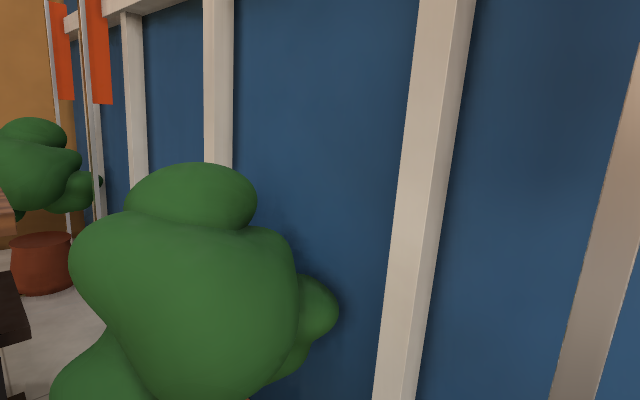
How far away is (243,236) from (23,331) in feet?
1.942

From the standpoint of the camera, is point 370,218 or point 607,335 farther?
point 370,218

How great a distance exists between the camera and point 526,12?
503 mm

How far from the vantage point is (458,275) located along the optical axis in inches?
24.41

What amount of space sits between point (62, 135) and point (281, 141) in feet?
5.138

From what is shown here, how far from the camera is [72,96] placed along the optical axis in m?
2.066

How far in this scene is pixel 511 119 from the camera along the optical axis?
532 mm

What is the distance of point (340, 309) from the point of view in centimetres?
83.5

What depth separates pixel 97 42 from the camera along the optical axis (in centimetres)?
151.2

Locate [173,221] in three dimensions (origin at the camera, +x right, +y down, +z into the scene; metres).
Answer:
(-0.275, 0.040, 0.681)

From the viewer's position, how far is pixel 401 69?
650 mm

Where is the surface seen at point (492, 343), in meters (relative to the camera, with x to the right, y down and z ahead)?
(0.281, 0.234, 0.592)

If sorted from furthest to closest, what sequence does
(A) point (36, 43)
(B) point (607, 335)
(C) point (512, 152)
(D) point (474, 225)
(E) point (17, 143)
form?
(A) point (36, 43), (E) point (17, 143), (D) point (474, 225), (C) point (512, 152), (B) point (607, 335)

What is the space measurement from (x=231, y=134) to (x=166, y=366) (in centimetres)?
65.8

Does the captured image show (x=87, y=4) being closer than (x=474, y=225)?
No

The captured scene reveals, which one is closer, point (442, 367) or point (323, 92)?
point (442, 367)

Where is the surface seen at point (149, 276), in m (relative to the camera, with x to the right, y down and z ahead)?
(-0.274, 0.123, 0.584)

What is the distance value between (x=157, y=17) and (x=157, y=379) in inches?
49.95

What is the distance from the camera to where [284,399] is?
1.043m

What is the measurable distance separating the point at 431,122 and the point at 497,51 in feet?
0.456

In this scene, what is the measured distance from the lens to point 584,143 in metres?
0.474

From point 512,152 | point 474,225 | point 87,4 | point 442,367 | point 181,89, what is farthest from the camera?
point 87,4

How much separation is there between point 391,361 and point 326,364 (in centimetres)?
28.5
